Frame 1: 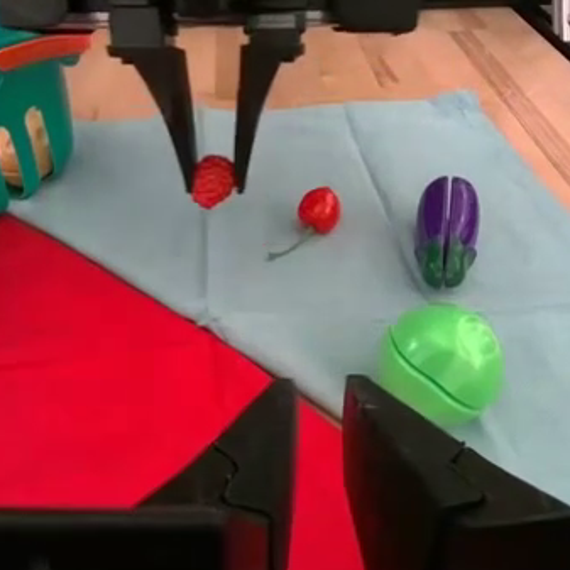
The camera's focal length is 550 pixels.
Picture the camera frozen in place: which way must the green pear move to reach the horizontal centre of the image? Left
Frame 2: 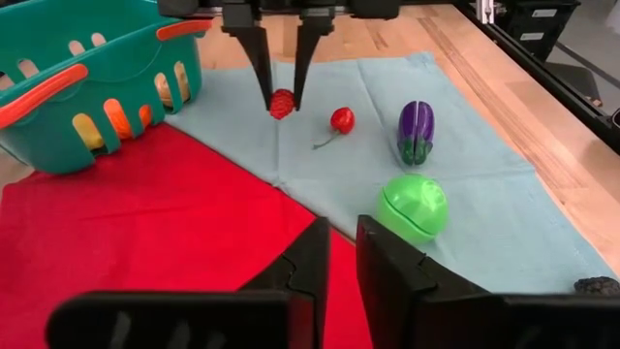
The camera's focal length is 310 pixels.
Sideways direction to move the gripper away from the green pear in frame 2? Left
